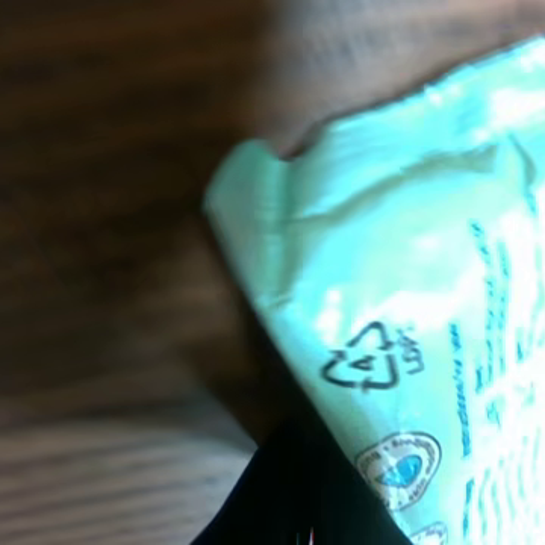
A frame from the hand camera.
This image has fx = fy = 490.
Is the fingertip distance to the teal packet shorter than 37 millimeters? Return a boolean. False
